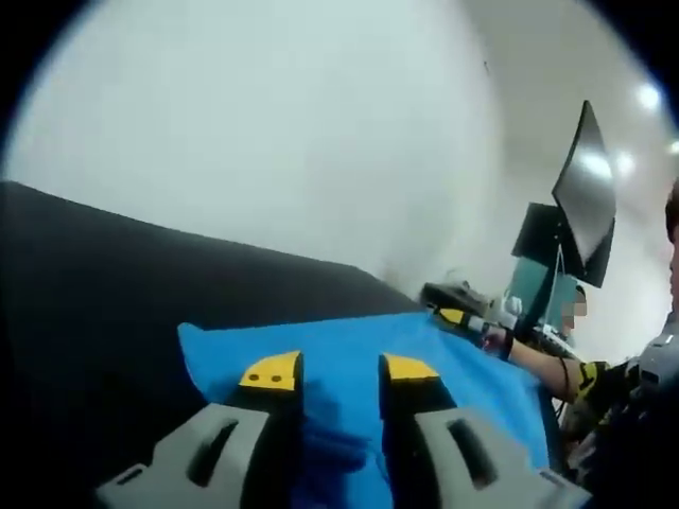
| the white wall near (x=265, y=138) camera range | 15.1 in |
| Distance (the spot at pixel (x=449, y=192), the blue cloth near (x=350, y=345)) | 39.1 in |
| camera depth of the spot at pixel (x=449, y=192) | 38.8 in |
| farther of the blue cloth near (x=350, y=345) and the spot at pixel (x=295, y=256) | the spot at pixel (x=295, y=256) |
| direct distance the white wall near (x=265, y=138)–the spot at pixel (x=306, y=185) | 6.0 in |
